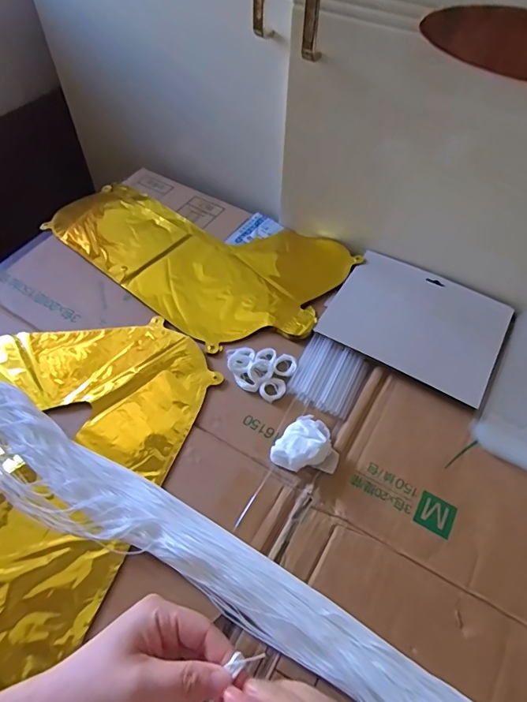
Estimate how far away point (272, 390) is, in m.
0.48
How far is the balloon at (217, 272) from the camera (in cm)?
61.5
